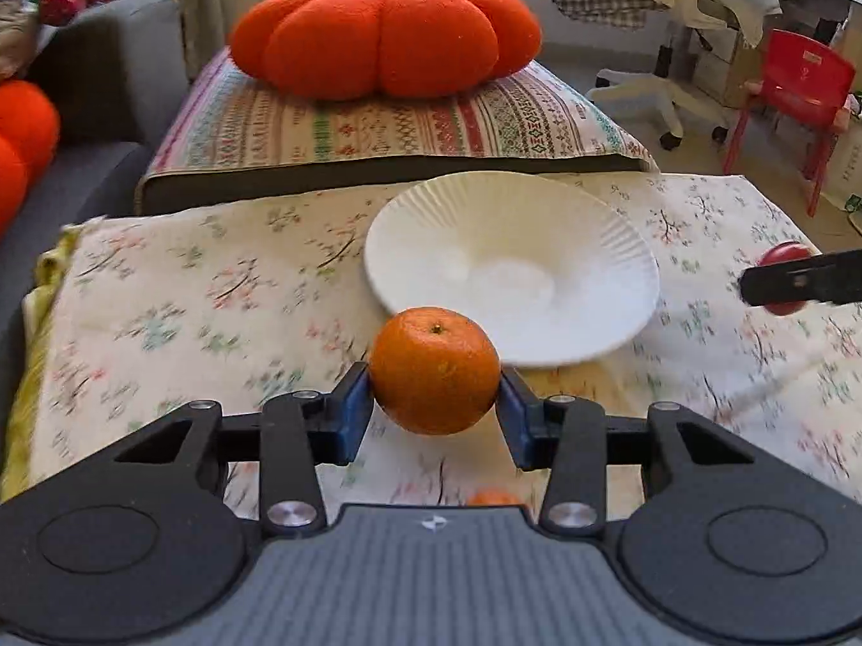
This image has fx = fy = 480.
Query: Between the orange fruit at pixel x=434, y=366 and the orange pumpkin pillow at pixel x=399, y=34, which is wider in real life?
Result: The orange pumpkin pillow
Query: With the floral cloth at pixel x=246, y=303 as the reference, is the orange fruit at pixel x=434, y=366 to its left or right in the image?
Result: Right
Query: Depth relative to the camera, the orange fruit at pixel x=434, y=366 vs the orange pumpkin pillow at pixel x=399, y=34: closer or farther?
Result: Closer
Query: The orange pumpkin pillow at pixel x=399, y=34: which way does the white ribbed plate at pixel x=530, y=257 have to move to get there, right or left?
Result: Left
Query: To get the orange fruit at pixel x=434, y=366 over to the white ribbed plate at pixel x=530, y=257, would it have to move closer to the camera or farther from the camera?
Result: Farther
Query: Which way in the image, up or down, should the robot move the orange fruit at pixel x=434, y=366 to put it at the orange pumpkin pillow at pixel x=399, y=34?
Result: Up
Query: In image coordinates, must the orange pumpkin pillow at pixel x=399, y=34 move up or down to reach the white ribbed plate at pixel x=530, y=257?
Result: Down
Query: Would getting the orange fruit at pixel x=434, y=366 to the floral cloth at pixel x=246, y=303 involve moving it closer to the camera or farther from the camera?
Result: Farther
